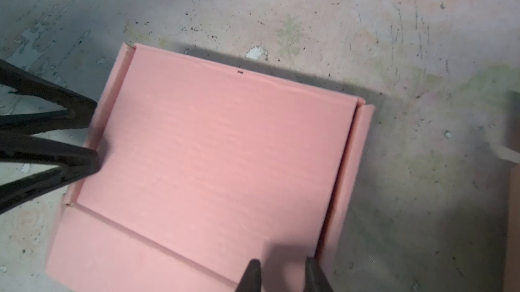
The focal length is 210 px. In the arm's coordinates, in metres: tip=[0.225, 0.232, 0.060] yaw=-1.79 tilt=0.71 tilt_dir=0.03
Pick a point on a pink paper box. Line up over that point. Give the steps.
Pink paper box: pixel (229, 149)
Where the gripper would land: (281, 265)
Error right in the picture: about -0.027 m
Error up in the picture: about 0.053 m
Picture right, in the arm's axes = (cos(yaw), sin(yaw)) = (cos(-1.79), sin(-1.79)) = (-0.217, -0.976)
Picture up, in the arm's axes = (-sin(yaw), cos(yaw)) = (0.976, -0.217)
Move = error right * picture right + error up * picture up = -0.027 * (-0.217, -0.976) + 0.053 * (0.976, -0.217) = (0.058, 0.015) m
Target = tip + move = (0.225, 0.232) + (0.058, 0.015) = (0.283, 0.247) m
Length of the move = sqrt(0.058^2 + 0.015^2) = 0.060 m
Lined up already (within 0.02 m)? 0.060 >= 0.02, so no
